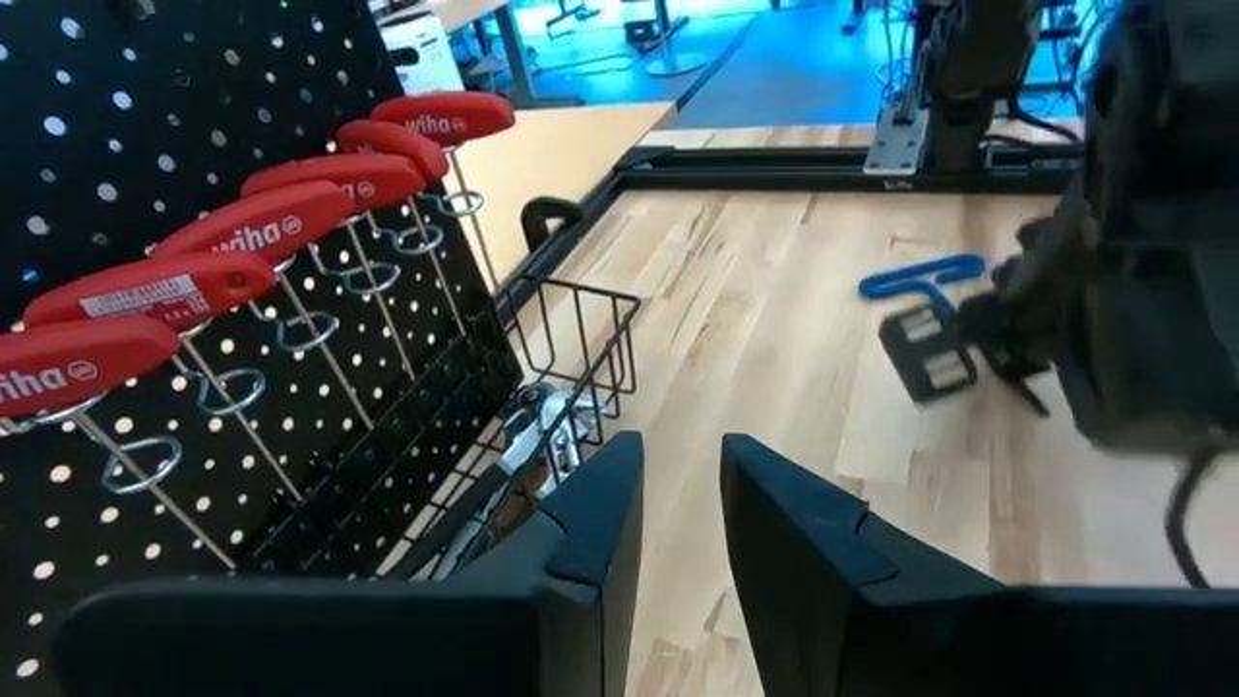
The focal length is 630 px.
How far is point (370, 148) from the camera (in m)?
0.297
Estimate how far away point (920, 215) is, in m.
0.603
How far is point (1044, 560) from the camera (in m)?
0.326
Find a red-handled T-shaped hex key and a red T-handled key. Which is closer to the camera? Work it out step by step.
Red-handled T-shaped hex key: at (66, 359), depth ~ 18.9 cm
Red T-handled key: at (453, 117), depth ~ 31.7 cm
Depths: 18.9 < 31.7
Answer: red-handled T-shaped hex key
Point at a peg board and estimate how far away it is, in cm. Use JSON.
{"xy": [165, 103], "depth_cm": 25.4}
